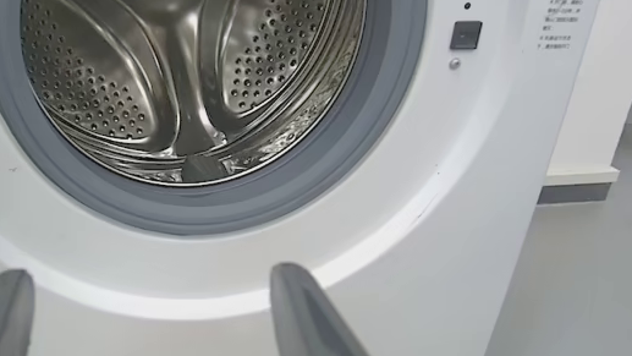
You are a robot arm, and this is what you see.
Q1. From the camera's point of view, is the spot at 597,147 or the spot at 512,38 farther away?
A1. spot at 597,147

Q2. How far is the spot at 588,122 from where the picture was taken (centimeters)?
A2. 139.0

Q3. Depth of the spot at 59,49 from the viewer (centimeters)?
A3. 77.6

